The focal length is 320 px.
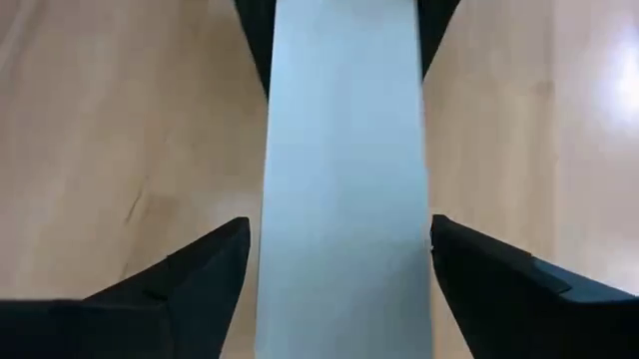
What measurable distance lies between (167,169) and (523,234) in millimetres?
166

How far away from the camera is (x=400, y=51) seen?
0.110 meters

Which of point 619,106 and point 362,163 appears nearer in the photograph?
point 362,163

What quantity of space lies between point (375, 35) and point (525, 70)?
0.316ft

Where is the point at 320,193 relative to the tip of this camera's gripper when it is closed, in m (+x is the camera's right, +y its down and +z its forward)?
(-0.010, -0.014, -0.009)

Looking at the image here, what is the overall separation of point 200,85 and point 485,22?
5.84 inches

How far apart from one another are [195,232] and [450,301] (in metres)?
0.109

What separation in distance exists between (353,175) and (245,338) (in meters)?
0.089

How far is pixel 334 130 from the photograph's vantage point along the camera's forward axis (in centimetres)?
10.4

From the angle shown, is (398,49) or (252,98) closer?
(398,49)

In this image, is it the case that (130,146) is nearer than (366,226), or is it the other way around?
(366,226)

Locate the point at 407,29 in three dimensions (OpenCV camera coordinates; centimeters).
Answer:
(3.1, -5.2, 11.2)

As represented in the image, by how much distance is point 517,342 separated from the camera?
68mm

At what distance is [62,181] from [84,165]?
13 millimetres

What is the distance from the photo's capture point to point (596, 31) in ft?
0.536

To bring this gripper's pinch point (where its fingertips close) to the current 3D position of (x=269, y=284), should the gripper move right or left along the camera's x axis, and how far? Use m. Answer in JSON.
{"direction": "left", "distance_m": 0.025}

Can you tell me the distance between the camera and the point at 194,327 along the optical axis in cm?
6.8

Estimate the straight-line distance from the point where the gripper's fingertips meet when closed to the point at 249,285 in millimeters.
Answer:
60

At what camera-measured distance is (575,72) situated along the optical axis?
0.522 feet

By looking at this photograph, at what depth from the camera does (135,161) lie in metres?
0.153

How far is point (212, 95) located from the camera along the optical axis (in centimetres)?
15.9

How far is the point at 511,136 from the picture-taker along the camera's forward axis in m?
0.153

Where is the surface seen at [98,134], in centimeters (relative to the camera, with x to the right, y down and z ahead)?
(-10.7, -2.3, 15.6)

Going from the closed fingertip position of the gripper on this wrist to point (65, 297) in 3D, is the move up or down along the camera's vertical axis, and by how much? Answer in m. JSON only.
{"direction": "down", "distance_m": 0.034}

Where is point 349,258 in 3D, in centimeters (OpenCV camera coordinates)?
(0.9, 2.3, 9.6)
